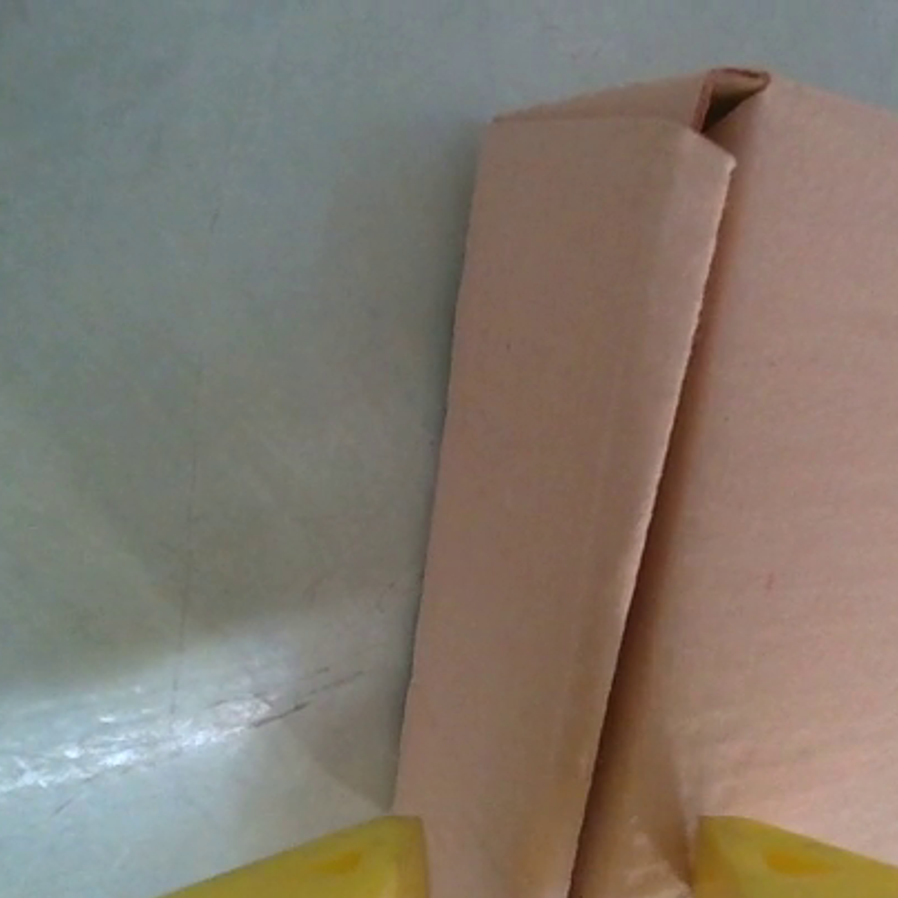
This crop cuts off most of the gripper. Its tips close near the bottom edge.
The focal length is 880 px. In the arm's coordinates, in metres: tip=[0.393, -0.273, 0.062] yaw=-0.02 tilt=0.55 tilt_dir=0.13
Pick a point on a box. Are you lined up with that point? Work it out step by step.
Box: pixel (856, 507)
Spot straight below the gripper: (561, 864)
Offset right in the image ≈ 0.030 m
Offset up in the image ≈ 0.037 m
Image right, in the arm's axes = (cos(yaw), sin(yaw)) = (cos(-0.02), sin(-0.02)) = (1.000, -0.020)
Image up, in the arm's axes = (-sin(yaw), cos(yaw)) = (0.020, 1.000)
Move = offset right * image right + offset up * image up = 0.030 * (1.000, -0.020) + 0.037 * (0.020, 1.000) = (0.031, 0.036) m
Target = tip + move = (0.393, -0.273) + (0.031, 0.036) = (0.424, -0.237) m
Length of the move = sqrt(0.031^2 + 0.036^2) = 0.048 m
Lined up (within 0.02 m)? 0.048 >= 0.02, so no
